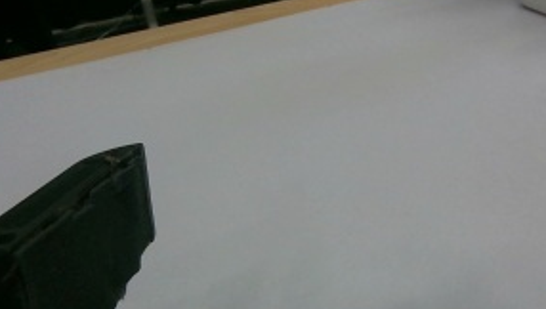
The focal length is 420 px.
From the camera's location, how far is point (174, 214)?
234mm

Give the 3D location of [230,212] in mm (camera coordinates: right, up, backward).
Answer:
(-23, -32, -232)

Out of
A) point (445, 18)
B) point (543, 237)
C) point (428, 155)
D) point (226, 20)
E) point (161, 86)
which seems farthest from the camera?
point (226, 20)

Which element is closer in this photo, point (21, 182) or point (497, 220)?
point (497, 220)

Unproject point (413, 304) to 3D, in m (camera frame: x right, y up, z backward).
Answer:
(0.062, -0.067, -0.180)

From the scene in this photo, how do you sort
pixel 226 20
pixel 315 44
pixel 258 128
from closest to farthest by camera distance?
1. pixel 258 128
2. pixel 315 44
3. pixel 226 20

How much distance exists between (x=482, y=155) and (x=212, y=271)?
176 mm

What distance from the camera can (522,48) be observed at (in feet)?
1.162

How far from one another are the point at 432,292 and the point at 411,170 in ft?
0.272

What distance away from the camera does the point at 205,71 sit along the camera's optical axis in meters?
0.359

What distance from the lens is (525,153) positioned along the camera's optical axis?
249 millimetres

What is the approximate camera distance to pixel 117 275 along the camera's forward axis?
0.081 meters

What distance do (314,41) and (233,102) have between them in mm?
121

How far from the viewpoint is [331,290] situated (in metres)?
0.189

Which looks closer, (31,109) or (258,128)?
(258,128)

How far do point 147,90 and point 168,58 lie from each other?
5.6 cm

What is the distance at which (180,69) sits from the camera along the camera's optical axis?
0.364 m

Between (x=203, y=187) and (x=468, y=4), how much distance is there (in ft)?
1.218

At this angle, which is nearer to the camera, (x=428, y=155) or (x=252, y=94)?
(x=428, y=155)

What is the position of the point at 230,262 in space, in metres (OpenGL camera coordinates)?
(-0.021, -0.053, -0.207)

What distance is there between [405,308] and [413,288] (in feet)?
0.035

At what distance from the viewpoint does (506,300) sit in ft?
0.578

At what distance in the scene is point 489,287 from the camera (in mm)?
182
